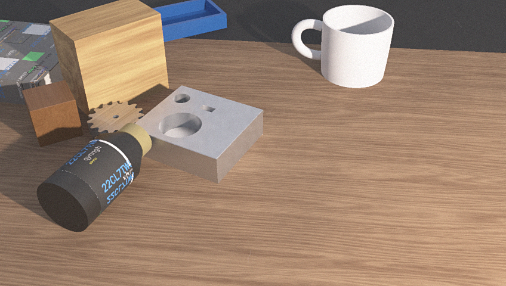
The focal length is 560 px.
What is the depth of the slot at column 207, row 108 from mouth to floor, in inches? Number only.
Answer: 0.2
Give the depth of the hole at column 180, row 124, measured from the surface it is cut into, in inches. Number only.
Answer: 0.6
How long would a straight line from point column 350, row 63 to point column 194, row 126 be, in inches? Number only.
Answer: 6.9
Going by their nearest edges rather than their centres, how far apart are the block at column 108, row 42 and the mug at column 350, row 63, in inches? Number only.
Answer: 5.4
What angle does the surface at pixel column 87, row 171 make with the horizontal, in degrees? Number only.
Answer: 25
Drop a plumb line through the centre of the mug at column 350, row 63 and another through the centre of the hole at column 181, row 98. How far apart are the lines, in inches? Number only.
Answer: 7.8
